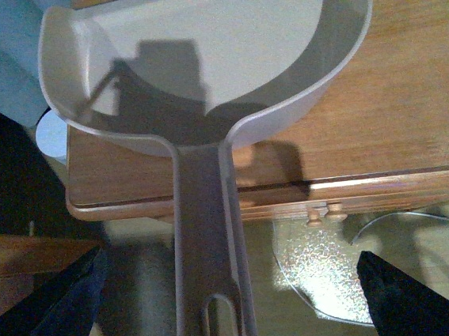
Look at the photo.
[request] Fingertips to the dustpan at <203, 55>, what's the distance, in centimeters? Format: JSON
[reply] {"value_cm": 19.3}
